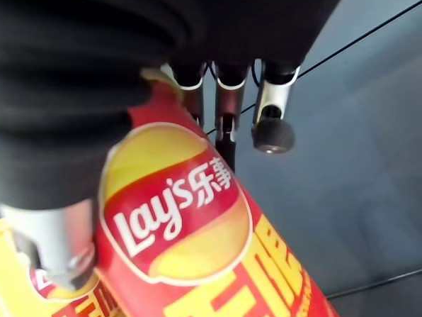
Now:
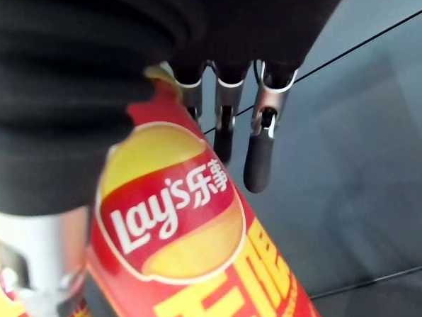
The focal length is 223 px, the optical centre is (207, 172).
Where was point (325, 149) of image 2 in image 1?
[350, 138]
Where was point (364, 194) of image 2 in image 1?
[394, 183]
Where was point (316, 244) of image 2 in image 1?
[342, 237]
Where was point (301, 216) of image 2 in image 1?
[326, 208]
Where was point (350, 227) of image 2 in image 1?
[379, 218]
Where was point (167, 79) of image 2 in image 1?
on the gripper
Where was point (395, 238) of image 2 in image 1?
out of view
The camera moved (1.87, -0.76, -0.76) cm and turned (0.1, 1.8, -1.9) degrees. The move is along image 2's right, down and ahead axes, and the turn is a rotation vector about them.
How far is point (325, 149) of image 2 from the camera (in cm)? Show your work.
Match in image 1: (350, 138)
Lens distortion: small
Corrected for the turn = (350, 138) rotated by (-0.1, -1.8, 1.9) degrees = (341, 144)
Shift in x = 341 - 325 = 16 px
Pixels from centre = 341 - 207 = 134 px
Depth = (focal length × move right - pixels from centre × move ahead) / shift = (223 × 1.87 - 134 × (-0.76)) / 16 = (417.01 - (-101.84)) / 16 = 518.85 / 16 = 32.4 cm
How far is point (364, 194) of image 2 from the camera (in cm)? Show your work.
Match in image 1: (394, 183)
Lens distortion: small
Corrected for the turn = (394, 183) rotated by (-0.1, -1.8, 1.9) degrees = (382, 189)
Shift in x = 382 - 364 = 18 px
Pixels from centre = 382 - 207 = 175 px
Depth = (focal length × move right - pixels from centre × move ahead) / shift = (223 × 1.87 - 175 × (-0.76)) / 18 = (417.01 - (-133)) / 18 = 550.01 / 18 = 30.6 cm
